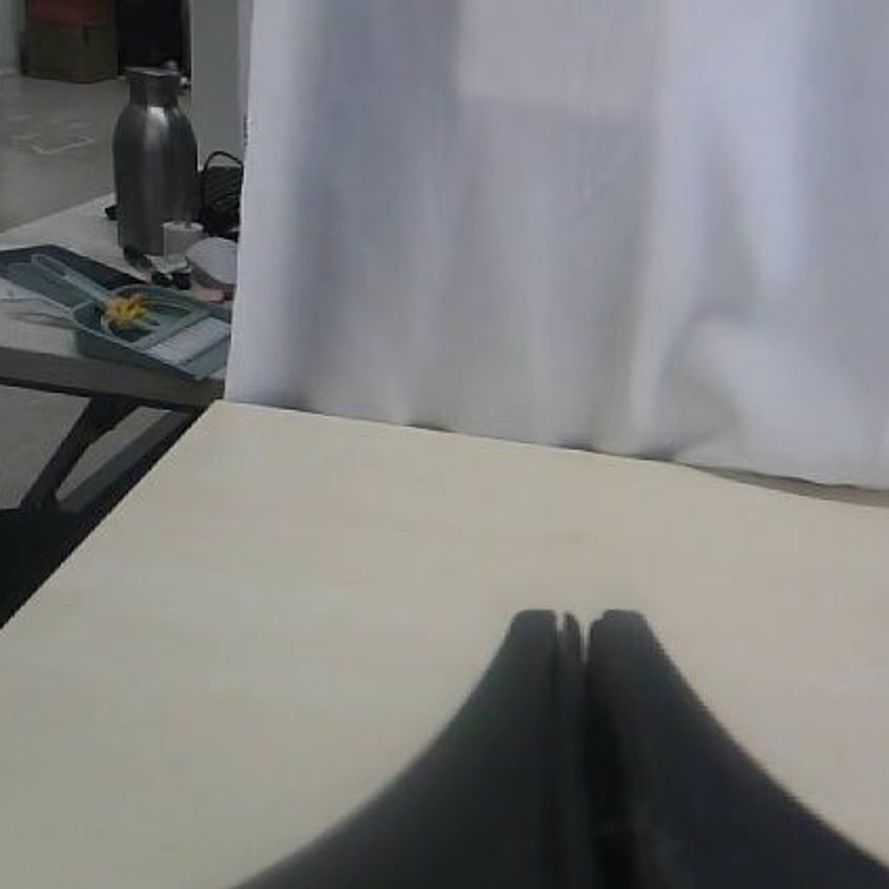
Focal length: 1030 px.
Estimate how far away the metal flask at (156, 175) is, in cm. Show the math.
Physical size ≈ 17.2 cm
Edges: (156, 70), (156, 253)
Apparent size = 253 - 70 = 183 px
Depth = focal length × physical size / apparent size = 1030 × 17.2 / 183 = 96.8 cm
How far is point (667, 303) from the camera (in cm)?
64.8
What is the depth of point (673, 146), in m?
0.607
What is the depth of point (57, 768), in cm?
39.1
